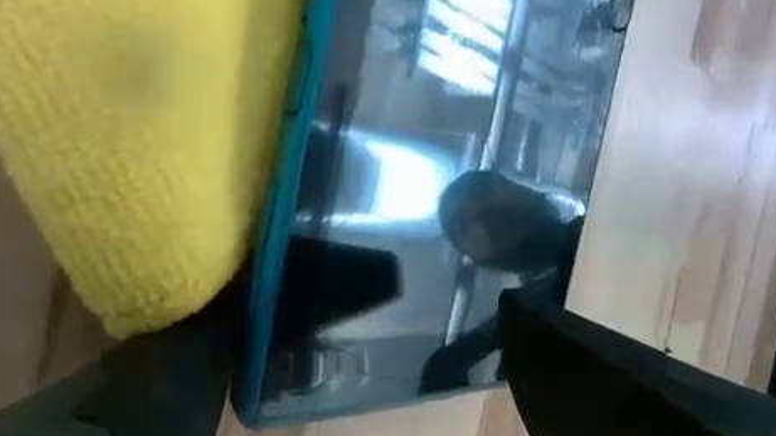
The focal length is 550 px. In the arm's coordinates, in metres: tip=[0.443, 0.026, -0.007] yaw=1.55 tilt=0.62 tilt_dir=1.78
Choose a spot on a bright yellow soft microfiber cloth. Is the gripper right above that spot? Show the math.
Bright yellow soft microfiber cloth: pixel (98, 103)
Spot straight below the gripper: (369, 319)
Offset right in the image ≈ -0.047 m
Offset up in the image ≈ 0.043 m
Image right, in the arm's axes = (cos(yaw), sin(yaw)) = (cos(1.55), sin(1.55)) = (0.021, 1.000)
Image up, in the arm's axes = (-sin(yaw), cos(yaw)) = (-1.000, 0.021)
Move = offset right × image right + offset up × image up = -0.047 × (0.021, 1.000) + 0.043 × (-1.000, 0.021) = (-0.044, -0.046) m
New position = tip + move = (0.443, 0.026) + (-0.044, -0.046) = (0.399, -0.020) m
Length of the move = √((-0.044)² + (-0.046)²) = 0.064 m
Lined up (within 0.02 m)? 0.064 ≥ 0.02, so no
